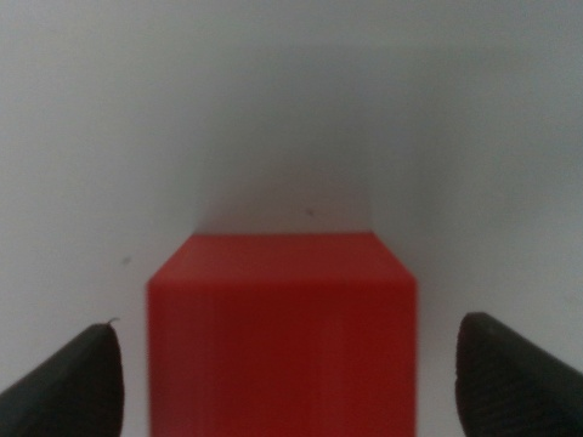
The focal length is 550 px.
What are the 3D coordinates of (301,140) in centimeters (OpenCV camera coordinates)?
(0.3, -2.2, 15.6)

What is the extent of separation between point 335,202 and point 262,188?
2.1cm

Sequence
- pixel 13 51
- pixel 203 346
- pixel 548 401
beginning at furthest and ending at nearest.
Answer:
pixel 13 51
pixel 203 346
pixel 548 401

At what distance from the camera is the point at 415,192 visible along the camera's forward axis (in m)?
0.158

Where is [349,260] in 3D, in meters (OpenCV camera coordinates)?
(0.015, 0.011, 0.139)

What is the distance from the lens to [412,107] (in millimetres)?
156

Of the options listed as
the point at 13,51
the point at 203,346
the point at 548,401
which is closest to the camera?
the point at 548,401

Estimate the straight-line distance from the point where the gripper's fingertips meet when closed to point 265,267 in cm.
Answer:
2.2

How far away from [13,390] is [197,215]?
0.251 feet

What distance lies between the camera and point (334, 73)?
154 mm

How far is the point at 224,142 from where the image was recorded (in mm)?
154

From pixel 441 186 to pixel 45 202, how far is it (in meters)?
0.112

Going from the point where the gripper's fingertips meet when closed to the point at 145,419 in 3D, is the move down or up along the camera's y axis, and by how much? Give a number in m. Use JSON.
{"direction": "down", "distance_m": 0.028}

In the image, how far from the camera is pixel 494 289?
162mm

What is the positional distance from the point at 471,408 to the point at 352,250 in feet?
0.165

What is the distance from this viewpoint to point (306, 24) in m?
0.152

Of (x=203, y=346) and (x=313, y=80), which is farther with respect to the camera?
(x=313, y=80)

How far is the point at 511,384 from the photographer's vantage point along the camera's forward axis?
3.81 inches

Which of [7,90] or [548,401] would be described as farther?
[7,90]

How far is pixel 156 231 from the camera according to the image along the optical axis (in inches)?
6.14

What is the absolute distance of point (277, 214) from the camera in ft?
0.515

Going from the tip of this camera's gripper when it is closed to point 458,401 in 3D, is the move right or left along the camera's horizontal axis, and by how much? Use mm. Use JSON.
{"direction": "right", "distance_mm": 37}

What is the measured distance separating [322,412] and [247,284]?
32 mm

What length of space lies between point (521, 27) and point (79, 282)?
0.143 metres

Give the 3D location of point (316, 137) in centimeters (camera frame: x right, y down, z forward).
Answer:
(0.7, -2.3, 15.6)

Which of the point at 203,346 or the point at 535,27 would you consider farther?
the point at 535,27

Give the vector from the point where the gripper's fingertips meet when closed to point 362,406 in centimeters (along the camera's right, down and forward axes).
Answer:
(1.6, 0.9, 0.1)
